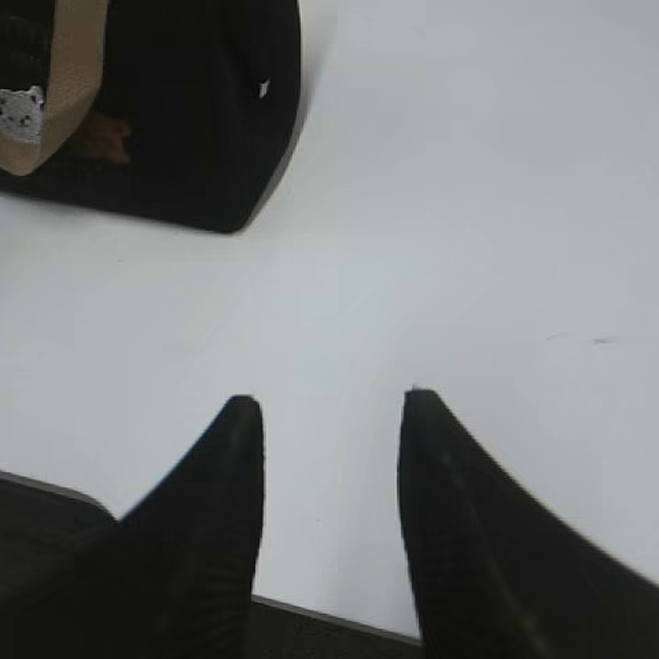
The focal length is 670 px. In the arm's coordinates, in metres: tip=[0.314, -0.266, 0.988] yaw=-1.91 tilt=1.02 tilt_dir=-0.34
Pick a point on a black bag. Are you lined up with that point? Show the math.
Black bag: pixel (180, 143)
Spot straight below the gripper: (322, 639)
Gap right in the picture ~ -0.084 m
Gap up in the picture ~ 0.259 m
Picture right, in the arm's axes = (cos(yaw), sin(yaw)) = (cos(-1.91), sin(-1.91)) = (-0.333, -0.943)
Picture up, in the arm's axes = (-sin(yaw), cos(yaw)) = (0.943, -0.333)
Move = gap right * picture right + gap up * picture up = -0.084 * (-0.333, -0.943) + 0.259 * (0.943, -0.333) = (0.272, -0.007) m
Goal = tip + move = (0.314, -0.266) + (0.272, -0.007) = (0.586, -0.273) m
Length of the move = sqrt(0.272**2 + (-0.007)**2) = 0.272 m
Lined up (within 0.02 m)? 0.272 >= 0.02, so no
